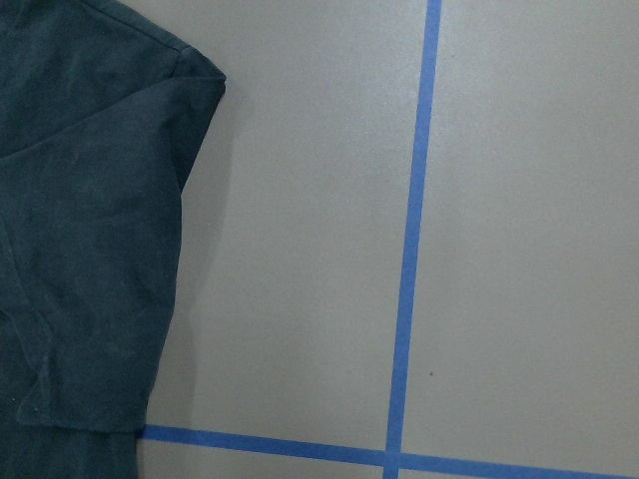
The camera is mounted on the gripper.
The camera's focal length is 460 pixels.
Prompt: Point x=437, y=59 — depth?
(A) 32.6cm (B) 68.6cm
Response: A

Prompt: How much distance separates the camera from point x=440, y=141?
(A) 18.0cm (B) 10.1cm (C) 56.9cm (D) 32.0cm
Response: D

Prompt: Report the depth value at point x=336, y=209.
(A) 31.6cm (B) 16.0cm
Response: A

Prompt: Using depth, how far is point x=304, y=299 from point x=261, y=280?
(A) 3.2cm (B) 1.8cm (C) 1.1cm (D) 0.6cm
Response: A

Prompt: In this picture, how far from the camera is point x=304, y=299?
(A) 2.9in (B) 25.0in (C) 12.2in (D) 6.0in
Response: C

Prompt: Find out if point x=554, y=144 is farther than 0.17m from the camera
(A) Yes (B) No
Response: A

